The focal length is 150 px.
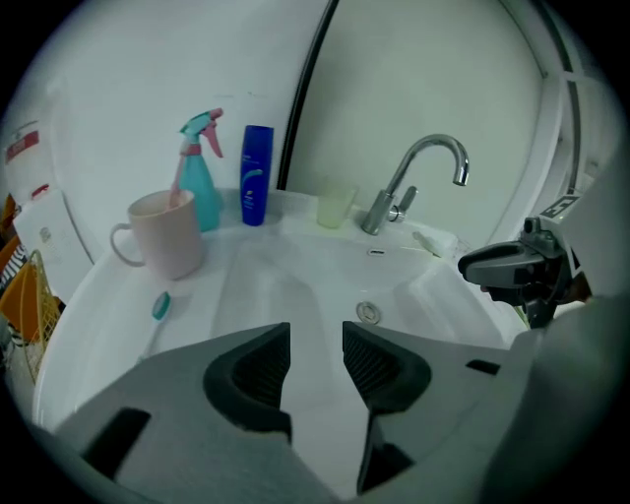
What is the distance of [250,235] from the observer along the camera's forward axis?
26.4cm

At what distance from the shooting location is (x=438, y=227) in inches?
26.13

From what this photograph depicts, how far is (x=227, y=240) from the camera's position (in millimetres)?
237

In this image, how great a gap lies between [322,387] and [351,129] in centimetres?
64.4

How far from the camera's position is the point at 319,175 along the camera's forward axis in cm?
45.9

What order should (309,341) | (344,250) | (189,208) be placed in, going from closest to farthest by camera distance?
(189,208) < (309,341) < (344,250)

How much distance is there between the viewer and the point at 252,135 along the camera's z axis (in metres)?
0.188

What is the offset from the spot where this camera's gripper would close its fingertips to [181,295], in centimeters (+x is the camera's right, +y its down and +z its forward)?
(-16.7, 0.1, 2.8)

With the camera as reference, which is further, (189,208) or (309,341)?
(309,341)

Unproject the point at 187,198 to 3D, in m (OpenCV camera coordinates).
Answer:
(-0.162, -0.066, 0.148)

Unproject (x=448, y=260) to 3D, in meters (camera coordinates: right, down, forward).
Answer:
(0.474, 0.035, 0.425)

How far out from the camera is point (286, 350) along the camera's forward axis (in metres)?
0.096

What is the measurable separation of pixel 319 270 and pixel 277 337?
0.810 feet

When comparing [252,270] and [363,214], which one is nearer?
[252,270]

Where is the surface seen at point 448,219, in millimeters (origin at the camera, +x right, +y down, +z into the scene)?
(718, -171, 636)

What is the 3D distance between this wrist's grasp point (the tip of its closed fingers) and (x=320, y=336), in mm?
202

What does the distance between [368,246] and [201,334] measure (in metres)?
0.337

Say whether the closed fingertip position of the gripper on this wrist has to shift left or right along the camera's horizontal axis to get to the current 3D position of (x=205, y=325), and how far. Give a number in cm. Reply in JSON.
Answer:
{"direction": "left", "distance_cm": 12.4}

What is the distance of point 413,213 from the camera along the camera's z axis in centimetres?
59.0

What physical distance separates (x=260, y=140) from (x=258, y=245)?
174 millimetres

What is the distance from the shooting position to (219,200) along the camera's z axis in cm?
25.3

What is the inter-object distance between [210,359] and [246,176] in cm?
26.1

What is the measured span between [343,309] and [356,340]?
0.274 metres

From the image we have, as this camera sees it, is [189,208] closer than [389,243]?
Yes

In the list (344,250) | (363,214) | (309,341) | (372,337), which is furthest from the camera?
(363,214)

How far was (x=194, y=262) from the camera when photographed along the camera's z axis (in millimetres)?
164

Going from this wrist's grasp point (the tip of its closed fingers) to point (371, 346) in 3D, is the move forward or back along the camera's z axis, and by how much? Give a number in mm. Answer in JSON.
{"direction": "back", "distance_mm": 47}
